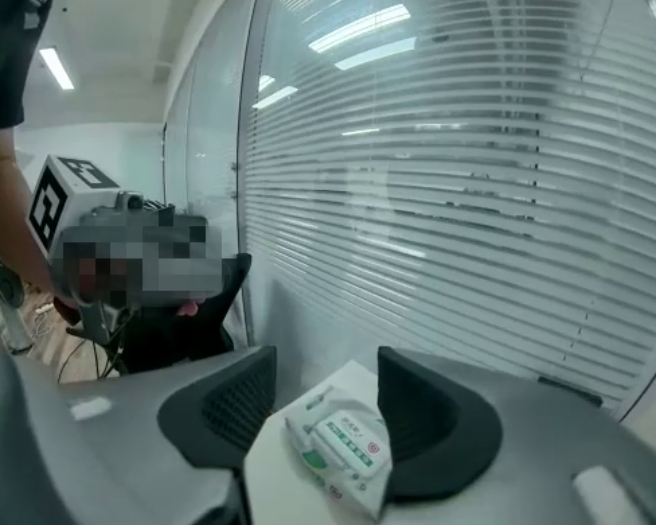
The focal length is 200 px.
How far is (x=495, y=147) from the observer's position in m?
0.214

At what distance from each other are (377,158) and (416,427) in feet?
1.238

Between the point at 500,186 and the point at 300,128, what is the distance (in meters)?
0.449

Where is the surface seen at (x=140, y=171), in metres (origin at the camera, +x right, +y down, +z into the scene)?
(-4.092, -1.903, 3.208)

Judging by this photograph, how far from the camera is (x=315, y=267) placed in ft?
1.710

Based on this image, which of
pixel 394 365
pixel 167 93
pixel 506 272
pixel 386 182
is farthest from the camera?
pixel 167 93

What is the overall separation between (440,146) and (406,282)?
0.769ft

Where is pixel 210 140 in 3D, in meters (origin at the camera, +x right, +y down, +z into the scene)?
(-0.626, -0.638, 0.879)

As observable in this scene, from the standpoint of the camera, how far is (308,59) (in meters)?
0.373

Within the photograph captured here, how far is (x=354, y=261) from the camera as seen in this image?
0.428 meters

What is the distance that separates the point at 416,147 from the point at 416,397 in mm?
343

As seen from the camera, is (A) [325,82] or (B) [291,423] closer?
(B) [291,423]

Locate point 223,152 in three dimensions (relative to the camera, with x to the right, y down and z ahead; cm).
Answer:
(-46.0, -47.8, 76.3)

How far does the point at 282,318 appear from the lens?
0.711m

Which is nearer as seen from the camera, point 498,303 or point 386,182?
point 498,303

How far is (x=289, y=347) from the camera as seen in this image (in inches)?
28.45

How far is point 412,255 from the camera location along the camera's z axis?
339 millimetres

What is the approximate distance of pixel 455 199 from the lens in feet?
0.894

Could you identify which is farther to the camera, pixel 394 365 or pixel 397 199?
pixel 397 199

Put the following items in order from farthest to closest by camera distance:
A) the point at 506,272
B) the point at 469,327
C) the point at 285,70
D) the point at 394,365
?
the point at 285,70, the point at 469,327, the point at 506,272, the point at 394,365

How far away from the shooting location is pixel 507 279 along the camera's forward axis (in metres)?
0.242

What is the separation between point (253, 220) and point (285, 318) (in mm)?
372

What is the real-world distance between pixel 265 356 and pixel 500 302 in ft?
1.072
